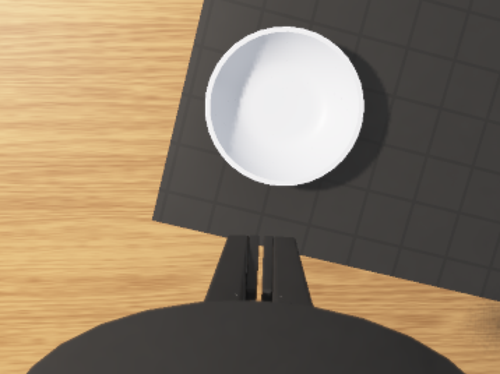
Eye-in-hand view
Is the separation between the spot at (x=415, y=169) and the tool tip below 12 cm? Yes or no?
no

What lateral offset do the fingertips have to make up to be aligned with the bowl at pixel (x=284, y=106) (centimeters)?
0.9 right

Tell me the along-axis distance from the gripper's tips to the bowl at pixel (x=284, y=106). Give it in centimeters.
19.2

How far away from the fingertips is the spot at (x=192, y=150) (centimeters)?
20.4

